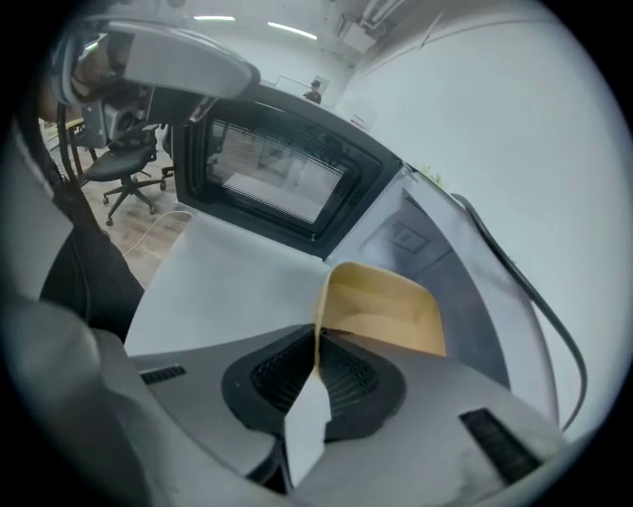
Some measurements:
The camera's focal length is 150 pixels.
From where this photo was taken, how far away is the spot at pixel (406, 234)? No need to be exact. 12 in
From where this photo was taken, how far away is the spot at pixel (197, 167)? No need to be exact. 8 in
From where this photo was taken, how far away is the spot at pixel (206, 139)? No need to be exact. 7 in
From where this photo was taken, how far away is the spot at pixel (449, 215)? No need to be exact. 5 in
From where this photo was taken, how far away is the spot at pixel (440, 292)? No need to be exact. 13 in
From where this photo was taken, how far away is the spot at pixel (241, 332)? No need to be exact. 7 in
